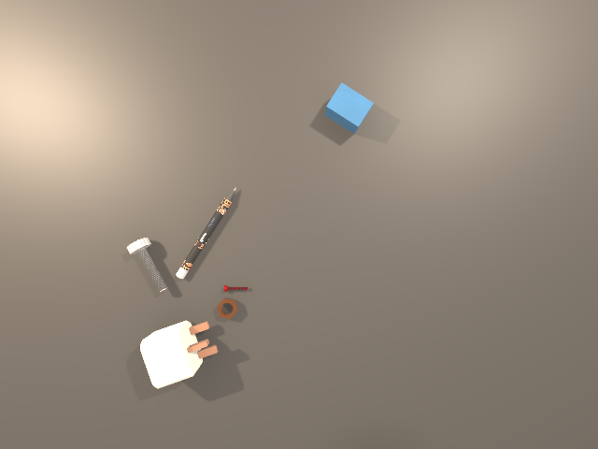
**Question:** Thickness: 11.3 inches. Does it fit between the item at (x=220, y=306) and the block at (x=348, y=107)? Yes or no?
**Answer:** no

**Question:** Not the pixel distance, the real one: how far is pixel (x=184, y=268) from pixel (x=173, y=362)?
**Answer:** approximately 3.1 inches

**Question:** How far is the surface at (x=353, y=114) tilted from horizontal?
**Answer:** approximately 0°

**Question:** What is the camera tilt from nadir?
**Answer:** approximately 1°

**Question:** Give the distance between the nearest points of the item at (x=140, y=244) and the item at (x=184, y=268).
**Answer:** approximately 0.4 inches

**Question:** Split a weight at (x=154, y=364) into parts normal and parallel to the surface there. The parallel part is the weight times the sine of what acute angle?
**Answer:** approximately 0°

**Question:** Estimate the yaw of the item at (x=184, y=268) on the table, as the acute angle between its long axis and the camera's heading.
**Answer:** approximately 33°

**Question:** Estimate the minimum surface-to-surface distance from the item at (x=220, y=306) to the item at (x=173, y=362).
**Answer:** approximately 0.4 inches

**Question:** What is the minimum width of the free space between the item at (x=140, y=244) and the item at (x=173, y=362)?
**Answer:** approximately 1.2 inches

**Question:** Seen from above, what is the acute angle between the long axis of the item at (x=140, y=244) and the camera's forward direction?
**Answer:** approximately 29°

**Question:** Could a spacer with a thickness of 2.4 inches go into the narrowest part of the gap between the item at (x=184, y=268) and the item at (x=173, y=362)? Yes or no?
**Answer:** no

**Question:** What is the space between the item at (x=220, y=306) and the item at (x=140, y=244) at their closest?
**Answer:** approximately 1.8 inches

